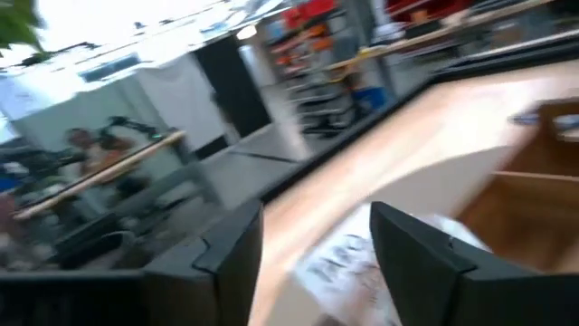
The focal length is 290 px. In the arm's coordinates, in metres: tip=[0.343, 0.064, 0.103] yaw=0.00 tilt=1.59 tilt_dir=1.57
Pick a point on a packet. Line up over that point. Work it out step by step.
Packet: at (348, 263)
Going straight down, the gripper lands at: (347, 294)
Gap right in the image ≈ 0.004 m
Gap up in the image ≈ 0.019 m
Image right, in the arm's axes = (cos(yaw), sin(yaw)) = (cos(0.00), sin(0.00)) = (1.000, 0.000)
Image up, in the arm's axes = (-sin(yaw), cos(yaw)) = (0.000, 1.000)
Move = gap right × image right + gap up × image up = 0.004 × (1.000, 0.000) + 0.019 × (0.000, 1.000) = (0.004, 0.019) m
Target = tip + move = (0.343, 0.064) + (0.004, 0.019) = (0.347, 0.083) m
Length of the move = √(0.004² + 0.019²) = 0.019 m
Lined up before the move (within 0.02 m)? 0.019 < 0.02, so yes
